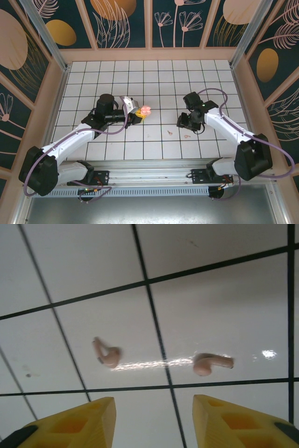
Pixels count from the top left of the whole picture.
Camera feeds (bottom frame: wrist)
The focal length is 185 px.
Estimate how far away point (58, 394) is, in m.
0.22
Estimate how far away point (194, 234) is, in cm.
12.9
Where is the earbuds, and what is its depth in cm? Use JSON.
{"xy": [107, 354], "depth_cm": 17.7}
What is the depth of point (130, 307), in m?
0.16
